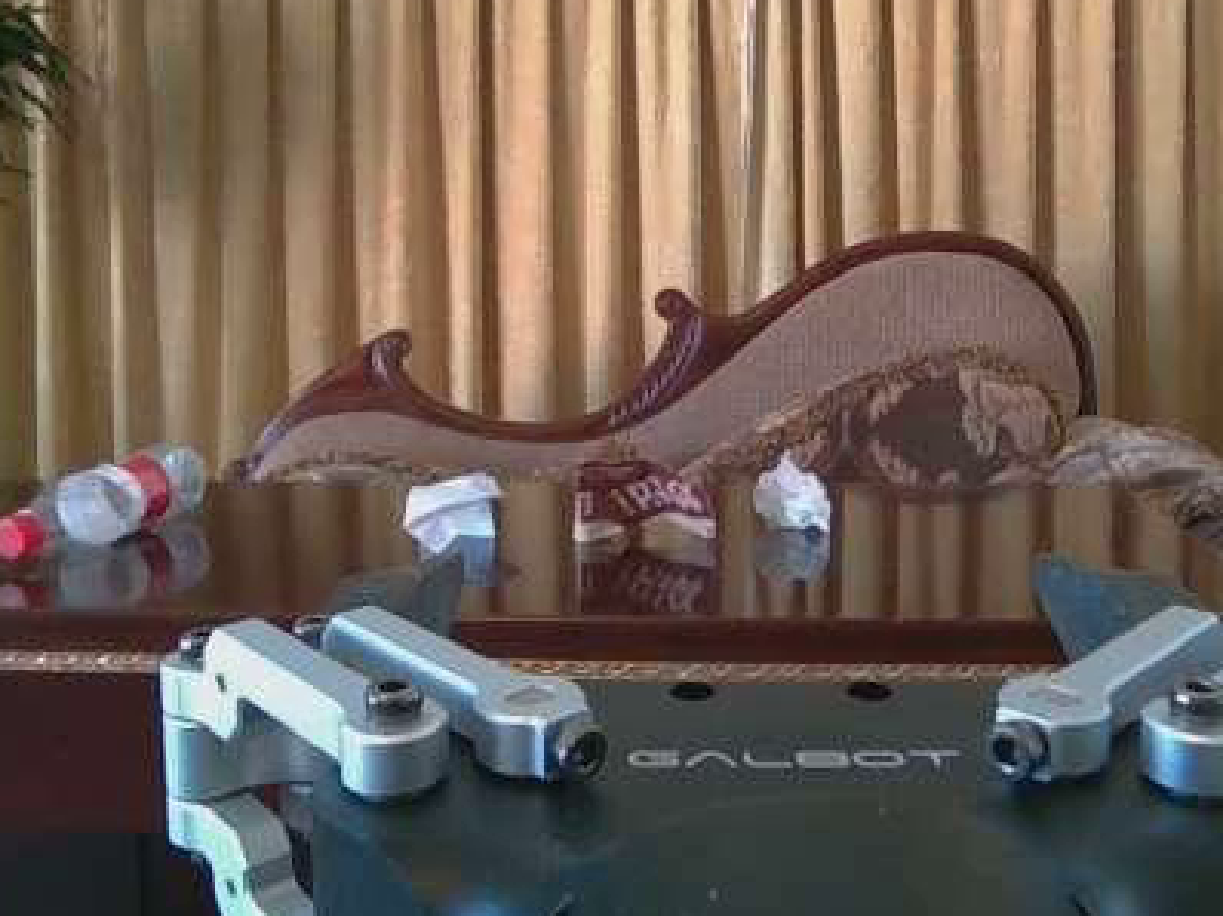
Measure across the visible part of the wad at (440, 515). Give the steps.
True size ≈ 7.4 cm
Opposite edges: (403, 523), (493, 505)
Apparent size = √((493 - 403)² + (523 - 505)²) = 92 px
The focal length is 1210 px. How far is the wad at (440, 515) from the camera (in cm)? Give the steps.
Distance = focal length × true size / apparent size = 1210 × 7.4 / 92 = 97.3 cm
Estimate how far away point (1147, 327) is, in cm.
287.3
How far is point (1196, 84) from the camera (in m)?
2.88
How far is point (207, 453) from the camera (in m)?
2.98
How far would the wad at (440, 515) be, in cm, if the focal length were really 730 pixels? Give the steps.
Distance = focal length × true size / apparent size = 730 × 7.4 / 92 = 58.7 cm
